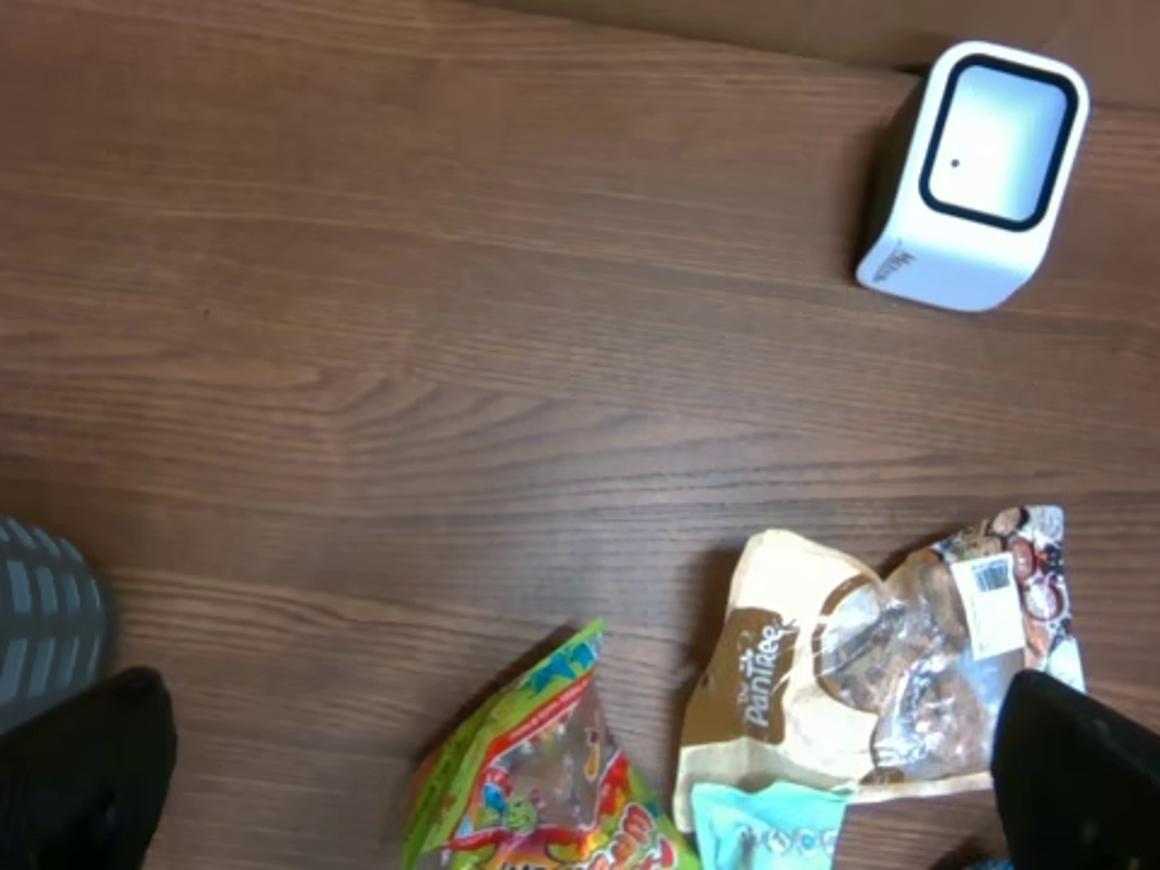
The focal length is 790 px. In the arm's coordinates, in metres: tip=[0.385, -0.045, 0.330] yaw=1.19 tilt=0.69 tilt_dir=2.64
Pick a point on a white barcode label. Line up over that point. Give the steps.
White barcode label: pixel (987, 588)
Going straight down, the gripper lands at: (507, 641)
Gap right in the picture: about 0.244 m
Gap up in the picture: about 0.028 m
Picture right, in the arm's axes = (cos(yaw), sin(yaw)) = (cos(1.19), sin(1.19)) = (0.372, 0.928)
Picture up, in the arm's axes = (-sin(yaw), cos(yaw)) = (-0.928, 0.372)
Move = gap right * picture right + gap up * picture up = 0.244 * (0.372, 0.928) + 0.028 * (-0.928, 0.372) = (0.065, 0.237) m
New position = tip + move = (0.385, -0.045) + (0.065, 0.237) = (0.450, 0.192) m
Length of the move = sqrt(0.065^2 + 0.237^2) = 0.246 m
Already lined up (within 0.02 m)? 0.246 >= 0.02, so no
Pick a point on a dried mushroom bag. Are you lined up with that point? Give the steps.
Dried mushroom bag: pixel (912, 644)
Going straight down, the gripper lands at: (507, 641)
Gap right in the picture: about 0.205 m
Gap up in the picture: about 0.000 m
Picture right, in the arm's axes = (cos(yaw), sin(yaw)) = (cos(1.19), sin(1.19)) = (0.372, 0.928)
Picture up, in the arm's axes = (-sin(yaw), cos(yaw)) = (-0.928, 0.372)
Move = gap right * picture right + gap up * picture up = 0.205 * (0.372, 0.928) + 0.000 * (-0.928, 0.372) = (0.076, 0.190) m
New position = tip + move = (0.385, -0.045) + (0.076, 0.190) = (0.461, 0.145) m
Length of the move = sqrt(0.076^2 + 0.190^2) = 0.205 m
Lined up (within 0.02 m)? 0.205 >= 0.02, so no
